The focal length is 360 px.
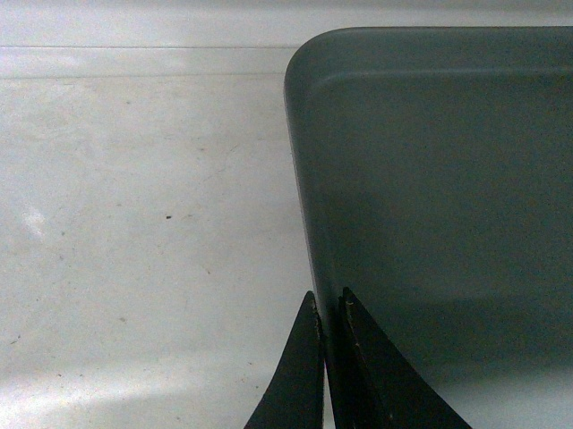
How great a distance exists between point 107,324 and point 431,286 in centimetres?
13.5

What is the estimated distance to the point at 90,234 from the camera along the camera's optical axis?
184 mm

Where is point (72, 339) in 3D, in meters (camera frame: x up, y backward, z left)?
(-0.051, -0.154, 0.095)

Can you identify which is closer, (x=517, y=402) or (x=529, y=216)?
(x=517, y=402)

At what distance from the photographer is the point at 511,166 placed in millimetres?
135

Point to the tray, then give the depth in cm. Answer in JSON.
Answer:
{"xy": [448, 179], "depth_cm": 12.8}

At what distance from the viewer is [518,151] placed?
14.0 cm

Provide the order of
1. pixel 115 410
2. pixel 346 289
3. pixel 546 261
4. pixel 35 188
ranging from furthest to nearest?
pixel 35 188, pixel 115 410, pixel 546 261, pixel 346 289

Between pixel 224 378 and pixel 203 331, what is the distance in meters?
0.023

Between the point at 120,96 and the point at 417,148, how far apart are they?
7.83 inches

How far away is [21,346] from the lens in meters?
0.150

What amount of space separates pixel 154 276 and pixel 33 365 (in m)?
0.058

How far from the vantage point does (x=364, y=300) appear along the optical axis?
103mm

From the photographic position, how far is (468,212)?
0.120 meters

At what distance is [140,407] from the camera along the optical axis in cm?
14.1

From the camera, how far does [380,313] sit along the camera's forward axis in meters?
0.101

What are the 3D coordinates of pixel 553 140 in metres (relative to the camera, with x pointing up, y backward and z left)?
(0.033, -0.148, -0.107)

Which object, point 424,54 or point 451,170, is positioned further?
point 424,54
